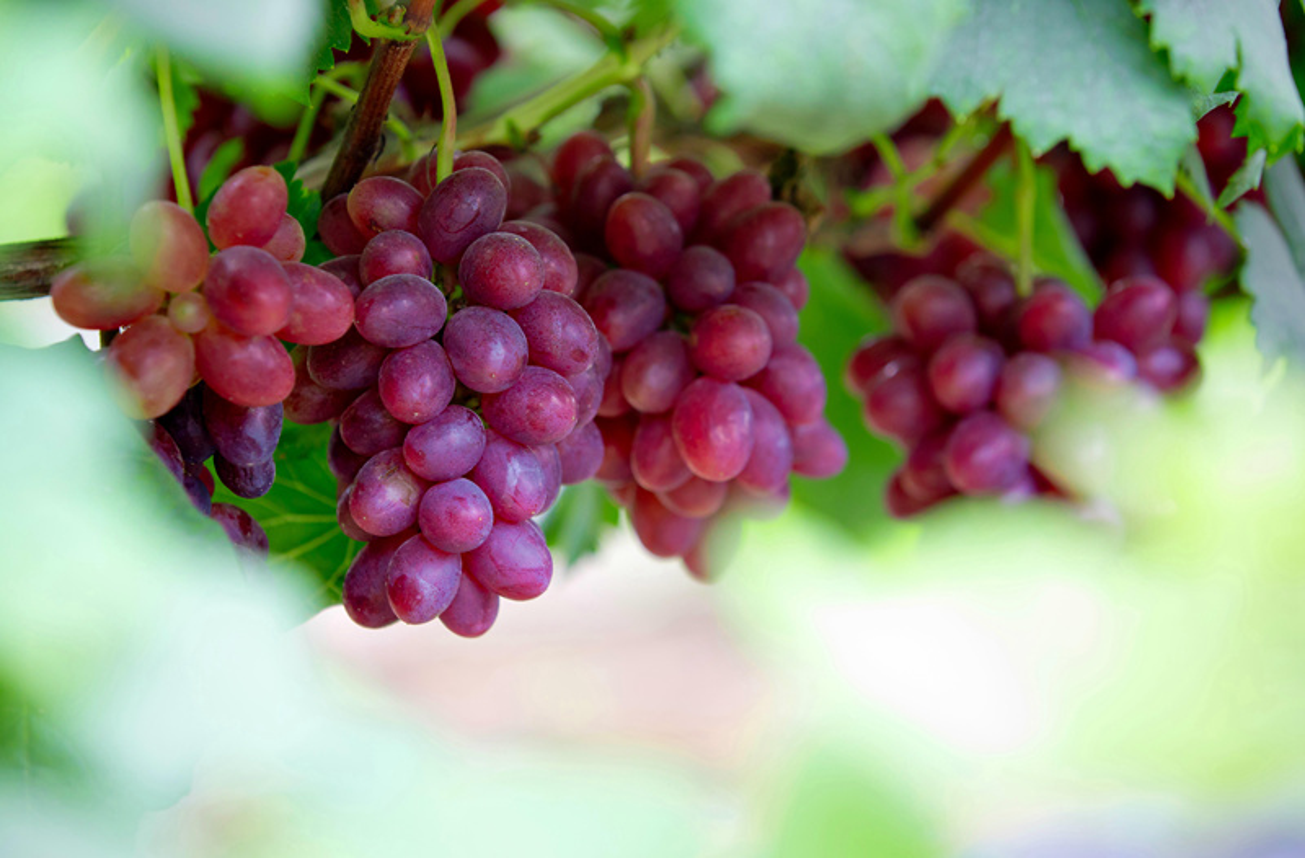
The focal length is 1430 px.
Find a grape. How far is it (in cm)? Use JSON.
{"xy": [103, 296], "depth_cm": 29.3}
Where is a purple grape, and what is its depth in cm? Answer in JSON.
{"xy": [485, 348], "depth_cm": 32.3}
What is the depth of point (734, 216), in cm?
42.0
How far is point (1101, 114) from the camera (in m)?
0.37
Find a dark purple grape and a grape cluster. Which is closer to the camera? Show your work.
Dark purple grape: at (713, 429), depth: about 38.8 cm
Grape cluster: at (449, 393), depth: about 33.0 cm
Comparison: 33.0 < 38.8
Answer: grape cluster
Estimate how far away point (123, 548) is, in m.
0.28
